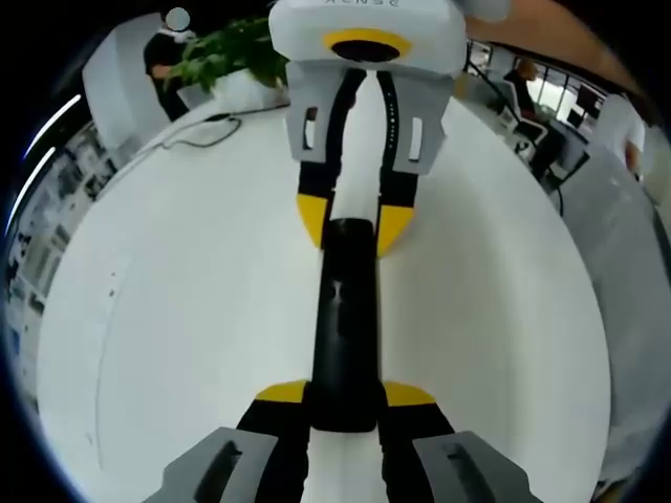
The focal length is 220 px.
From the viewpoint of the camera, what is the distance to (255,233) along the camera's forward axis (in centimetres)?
19.7

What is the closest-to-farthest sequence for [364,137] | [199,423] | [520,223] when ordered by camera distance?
[199,423]
[520,223]
[364,137]

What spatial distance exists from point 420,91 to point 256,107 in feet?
1.732

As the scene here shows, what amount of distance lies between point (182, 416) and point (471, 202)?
345mm

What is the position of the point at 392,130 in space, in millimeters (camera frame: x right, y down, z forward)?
(27, -82, 111)

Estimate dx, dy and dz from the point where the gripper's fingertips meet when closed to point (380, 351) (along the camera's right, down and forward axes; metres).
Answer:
(0.025, 0.004, 0.016)

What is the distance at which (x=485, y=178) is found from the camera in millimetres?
243

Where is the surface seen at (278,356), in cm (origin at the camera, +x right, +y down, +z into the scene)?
(-4.7, 6.0, 13.9)

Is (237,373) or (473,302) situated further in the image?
(473,302)

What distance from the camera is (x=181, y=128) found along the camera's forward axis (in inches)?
19.07

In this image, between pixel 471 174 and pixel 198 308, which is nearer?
pixel 198 308

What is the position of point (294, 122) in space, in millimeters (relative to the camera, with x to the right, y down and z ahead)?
(-31, -86, 107)

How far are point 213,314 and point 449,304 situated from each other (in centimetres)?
18.6

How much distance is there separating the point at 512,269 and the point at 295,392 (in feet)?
0.674

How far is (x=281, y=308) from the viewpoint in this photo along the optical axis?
0.515ft

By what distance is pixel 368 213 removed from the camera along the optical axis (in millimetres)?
205

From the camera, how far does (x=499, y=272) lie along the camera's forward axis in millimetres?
168

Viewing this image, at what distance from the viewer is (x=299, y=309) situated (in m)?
0.157

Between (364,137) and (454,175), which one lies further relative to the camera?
(364,137)

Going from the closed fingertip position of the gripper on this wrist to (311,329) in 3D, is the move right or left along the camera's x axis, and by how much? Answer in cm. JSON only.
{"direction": "left", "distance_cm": 2.2}

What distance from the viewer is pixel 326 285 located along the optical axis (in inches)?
5.57

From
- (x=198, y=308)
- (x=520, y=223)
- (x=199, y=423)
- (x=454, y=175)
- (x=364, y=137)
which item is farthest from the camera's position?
(x=364, y=137)

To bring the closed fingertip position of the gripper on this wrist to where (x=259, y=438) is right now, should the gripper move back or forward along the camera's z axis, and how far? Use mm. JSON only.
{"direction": "back", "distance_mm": 71}

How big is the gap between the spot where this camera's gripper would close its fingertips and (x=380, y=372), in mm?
30

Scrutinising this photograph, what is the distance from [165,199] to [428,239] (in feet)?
1.216

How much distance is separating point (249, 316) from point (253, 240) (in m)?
0.074

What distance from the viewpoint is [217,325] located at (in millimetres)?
149
